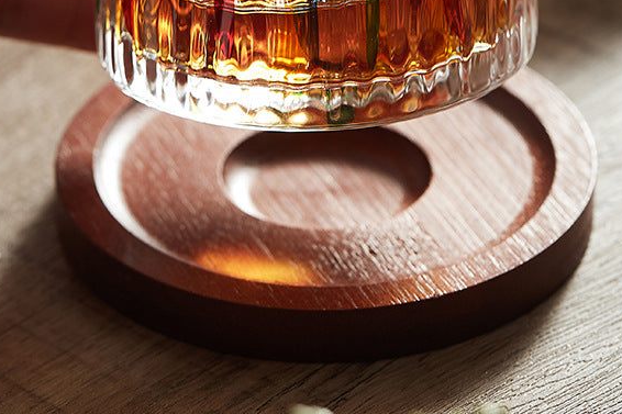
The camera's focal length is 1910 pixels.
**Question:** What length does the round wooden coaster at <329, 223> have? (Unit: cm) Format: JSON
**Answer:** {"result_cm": 10.6}

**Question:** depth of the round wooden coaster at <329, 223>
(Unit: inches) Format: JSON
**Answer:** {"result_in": 15.5}

